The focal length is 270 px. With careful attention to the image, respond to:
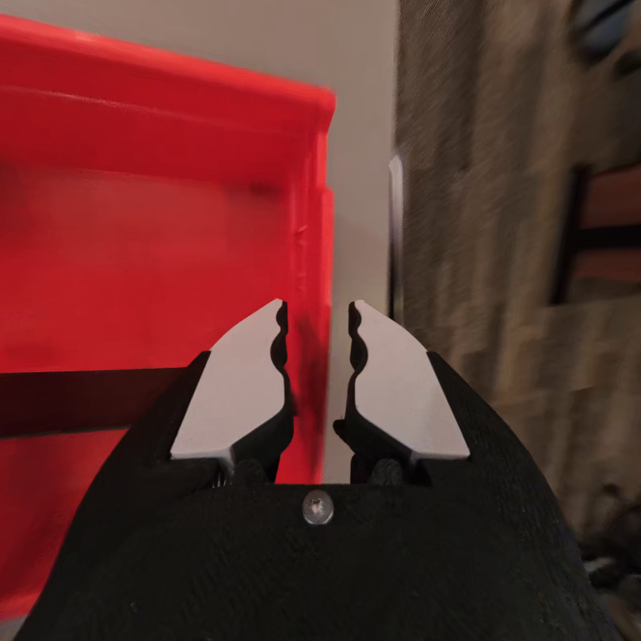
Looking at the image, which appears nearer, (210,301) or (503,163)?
(210,301)

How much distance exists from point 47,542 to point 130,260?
0.713ft

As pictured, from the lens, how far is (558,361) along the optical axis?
4.357 ft

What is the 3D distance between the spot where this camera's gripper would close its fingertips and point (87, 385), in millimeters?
151

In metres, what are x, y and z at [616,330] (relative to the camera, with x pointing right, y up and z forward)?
(1.513, -0.050, 1.375)

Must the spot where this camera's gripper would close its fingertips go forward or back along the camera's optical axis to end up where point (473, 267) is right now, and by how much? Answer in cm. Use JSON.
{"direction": "forward", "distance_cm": 94.0}

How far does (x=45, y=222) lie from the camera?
17.0 cm

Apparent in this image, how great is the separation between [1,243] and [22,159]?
53mm

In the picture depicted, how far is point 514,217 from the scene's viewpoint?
107.1 centimetres

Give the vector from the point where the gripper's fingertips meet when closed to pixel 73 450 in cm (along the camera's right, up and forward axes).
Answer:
(-18.6, -10.6, 5.8)

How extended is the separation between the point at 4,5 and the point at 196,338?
0.687ft

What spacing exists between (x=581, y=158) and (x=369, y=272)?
1.442 metres

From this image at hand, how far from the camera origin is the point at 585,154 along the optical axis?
3.524 ft

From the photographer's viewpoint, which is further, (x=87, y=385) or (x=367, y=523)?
(x=87, y=385)

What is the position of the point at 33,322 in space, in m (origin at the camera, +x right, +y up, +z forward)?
(-0.191, -0.001, 0.179)

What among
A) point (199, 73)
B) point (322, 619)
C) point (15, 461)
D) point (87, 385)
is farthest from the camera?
point (15, 461)

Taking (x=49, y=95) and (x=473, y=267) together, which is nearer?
(x=49, y=95)

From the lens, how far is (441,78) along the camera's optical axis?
2.888ft

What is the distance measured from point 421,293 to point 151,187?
3.331ft

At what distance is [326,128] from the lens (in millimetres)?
117

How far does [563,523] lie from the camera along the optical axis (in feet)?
0.169

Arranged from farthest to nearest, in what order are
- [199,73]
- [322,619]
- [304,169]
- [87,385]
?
[87,385] > [304,169] > [199,73] > [322,619]

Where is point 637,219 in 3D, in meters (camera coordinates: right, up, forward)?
(1.143, 0.364, 0.969)

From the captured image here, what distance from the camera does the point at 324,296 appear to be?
122mm

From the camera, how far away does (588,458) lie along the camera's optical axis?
1.576 meters

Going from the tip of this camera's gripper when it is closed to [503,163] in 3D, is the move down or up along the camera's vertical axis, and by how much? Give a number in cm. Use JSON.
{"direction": "up", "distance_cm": 57.8}
